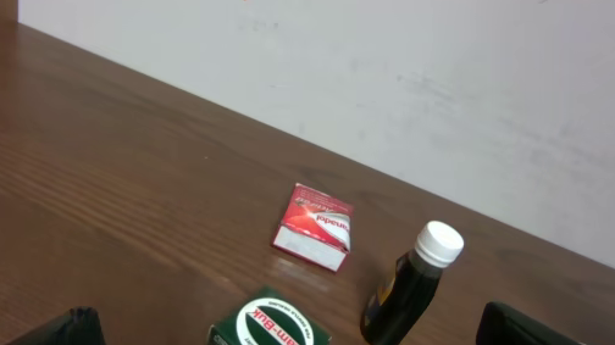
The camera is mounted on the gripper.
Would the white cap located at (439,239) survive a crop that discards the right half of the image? no
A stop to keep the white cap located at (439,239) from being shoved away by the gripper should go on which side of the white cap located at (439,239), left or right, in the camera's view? right
